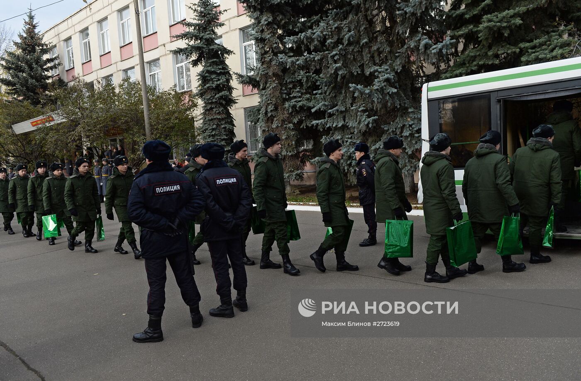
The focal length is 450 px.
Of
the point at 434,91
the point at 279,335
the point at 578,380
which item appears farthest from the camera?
the point at 434,91

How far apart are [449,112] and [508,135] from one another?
1.19 metres

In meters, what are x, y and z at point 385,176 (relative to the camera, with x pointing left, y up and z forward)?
(-1.23, 0.18, 5.82)

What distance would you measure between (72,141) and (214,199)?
17.4 m

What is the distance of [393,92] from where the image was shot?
40.5 feet

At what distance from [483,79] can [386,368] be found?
5.48 meters

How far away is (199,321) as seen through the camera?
4.50 m

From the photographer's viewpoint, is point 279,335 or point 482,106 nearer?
point 279,335

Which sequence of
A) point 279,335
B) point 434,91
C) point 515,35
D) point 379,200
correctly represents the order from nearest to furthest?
point 279,335
point 379,200
point 434,91
point 515,35

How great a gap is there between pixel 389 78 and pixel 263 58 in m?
4.78

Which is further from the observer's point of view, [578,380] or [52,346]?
[52,346]

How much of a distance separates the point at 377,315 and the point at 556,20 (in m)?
10.5

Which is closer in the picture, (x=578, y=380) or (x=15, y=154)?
(x=578, y=380)

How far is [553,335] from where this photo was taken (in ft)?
12.6

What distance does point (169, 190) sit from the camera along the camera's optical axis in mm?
4227

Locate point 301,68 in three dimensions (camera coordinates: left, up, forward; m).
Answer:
(-0.34, 3.90, 14.34)

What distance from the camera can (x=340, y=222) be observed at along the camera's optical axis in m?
5.92

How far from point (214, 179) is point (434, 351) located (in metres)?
2.66

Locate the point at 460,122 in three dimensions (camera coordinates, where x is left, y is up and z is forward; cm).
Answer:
(-285, 114, 755)

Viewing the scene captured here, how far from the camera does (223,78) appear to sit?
61.2ft

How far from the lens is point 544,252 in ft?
22.2

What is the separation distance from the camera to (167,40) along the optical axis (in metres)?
25.4

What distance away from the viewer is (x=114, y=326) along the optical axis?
4.66 metres
